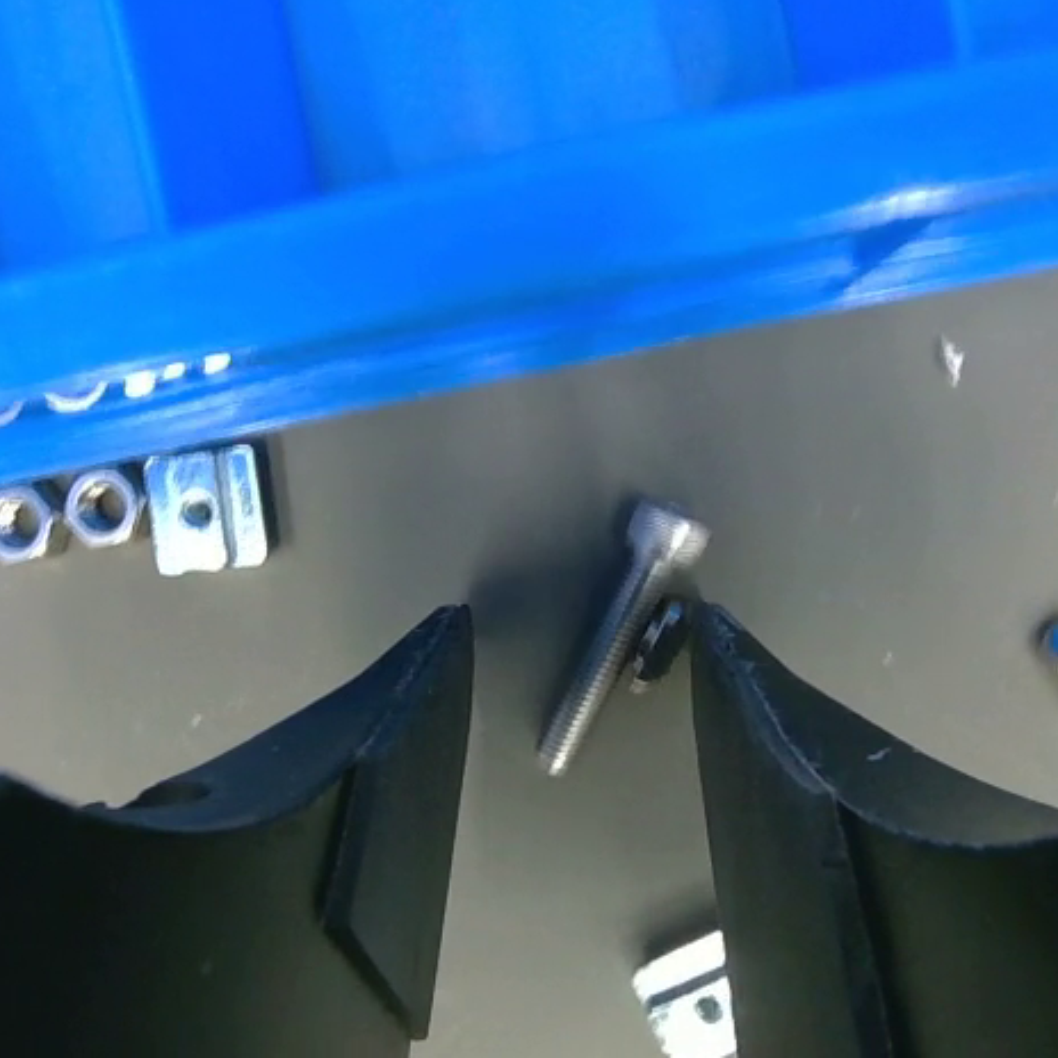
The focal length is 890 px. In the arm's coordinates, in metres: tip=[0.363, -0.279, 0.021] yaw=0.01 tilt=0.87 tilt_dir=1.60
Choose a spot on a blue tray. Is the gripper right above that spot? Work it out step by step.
Blue tray: at (436, 201)
Going straight down, the gripper lands at: (579, 624)
Error right in the picture ≈ -0.008 m
Error up in the picture ≈ 0.042 m
Picture right, in the arm's axes = (cos(yaw), sin(yaw)) = (cos(0.01), sin(0.01)) = (1.000, 0.010)
Picture up, in the arm's axes = (-sin(yaw), cos(yaw)) = (-0.010, 1.000)
Move = error right * picture right + error up * picture up = -0.008 * (1.000, 0.010) + 0.042 * (-0.010, 1.000) = (-0.008, 0.042) m
Target = tip + move = (0.363, -0.279) + (-0.008, 0.042) = (0.355, -0.237) m
Distance to move = sqrt((-0.008)^2 + 0.042^2) = 0.043 m
Lined up (within 0.02 m)? 0.043 >= 0.02, so no
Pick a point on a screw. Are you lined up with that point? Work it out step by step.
Screw: at (664, 539)
Going straight down, the gripper lands at: (579, 624)
Error right in the picture ≈ 0.014 m
Error up in the picture ≈ 0.014 m
Picture right, in the arm's axes = (cos(yaw), sin(yaw)) = (cos(0.01), sin(0.01)) = (1.000, 0.010)
Picture up, in the arm's axes = (-sin(yaw), cos(yaw)) = (-0.010, 1.000)
Move = error right * picture right + error up * picture up = 0.014 * (1.000, 0.010) + 0.014 * (-0.010, 1.000) = (0.014, 0.014) m
Target = tip + move = (0.363, -0.279) + (0.014, 0.014) = (0.377, -0.265) m
Distance to move = sqrt(0.014^2 + 0.014^2) = 0.01980 m
Lined up (within 0.02 m)? 0.01980 < 0.02, so yes
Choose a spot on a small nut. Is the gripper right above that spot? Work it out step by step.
Small nut: at (21, 527)
Going straight down, the gripper lands at: (579, 624)
Error right in the picture ≈ -0.100 m
Error up in the picture ≈ 0.017 m
Picture right, in the arm's axes = (cos(yaw), sin(yaw)) = (cos(0.01), sin(0.01)) = (1.000, 0.010)
Picture up, in the arm's axes = (-sin(yaw), cos(yaw)) = (-0.010, 1.000)
Move = error right * picture right + error up * picture up = -0.100 * (1.000, 0.010) + 0.017 * (-0.010, 1.000) = (-0.100, 0.016) m
Target = tip + move = (0.363, -0.279) + (-0.100, 0.016) = (0.263, -0.263) m
Distance to move = sqrt((-0.100)^2 + 0.016^2) = 0.101 m
Lined up (within 0.02 m)? 0.101 >= 0.02, so no
